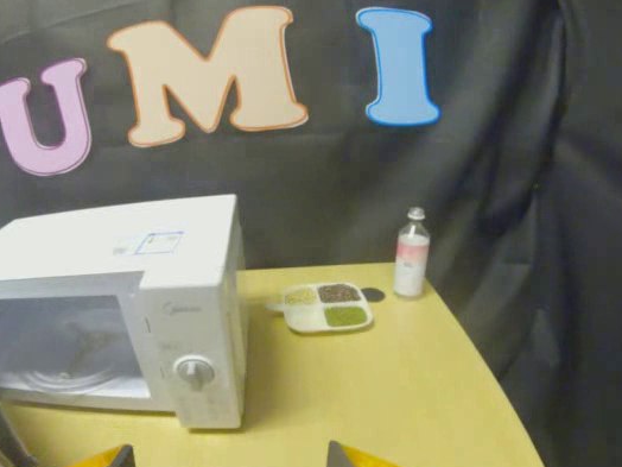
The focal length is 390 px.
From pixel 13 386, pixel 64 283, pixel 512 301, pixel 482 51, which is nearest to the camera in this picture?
pixel 64 283

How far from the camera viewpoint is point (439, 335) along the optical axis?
2.039 ft

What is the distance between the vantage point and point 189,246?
15.76 inches

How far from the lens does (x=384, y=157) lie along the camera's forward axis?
0.791m

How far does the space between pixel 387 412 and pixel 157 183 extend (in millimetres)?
673

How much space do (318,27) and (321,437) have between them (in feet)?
2.597

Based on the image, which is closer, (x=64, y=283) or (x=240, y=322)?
(x=64, y=283)

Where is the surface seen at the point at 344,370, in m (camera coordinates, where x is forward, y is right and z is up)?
(0.543, 0.059, -0.231)

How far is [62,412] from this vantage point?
0.417m

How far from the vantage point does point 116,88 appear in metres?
0.667

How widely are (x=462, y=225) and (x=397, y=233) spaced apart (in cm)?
16.7

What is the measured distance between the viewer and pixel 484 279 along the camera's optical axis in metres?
0.942

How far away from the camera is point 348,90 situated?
72.2 cm

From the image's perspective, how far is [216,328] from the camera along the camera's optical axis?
351 mm

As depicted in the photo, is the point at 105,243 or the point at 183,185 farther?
the point at 183,185

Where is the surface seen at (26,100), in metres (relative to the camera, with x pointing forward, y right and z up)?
(0.641, -0.609, 0.389)

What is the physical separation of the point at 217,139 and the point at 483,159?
1.925 ft

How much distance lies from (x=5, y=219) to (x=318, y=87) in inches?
33.26

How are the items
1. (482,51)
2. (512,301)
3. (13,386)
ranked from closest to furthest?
(13,386)
(482,51)
(512,301)

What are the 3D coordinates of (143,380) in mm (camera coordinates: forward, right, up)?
(448, -228, -228)

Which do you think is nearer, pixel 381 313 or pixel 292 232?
pixel 381 313

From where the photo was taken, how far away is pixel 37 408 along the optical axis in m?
0.417

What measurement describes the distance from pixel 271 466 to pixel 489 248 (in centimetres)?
78.6
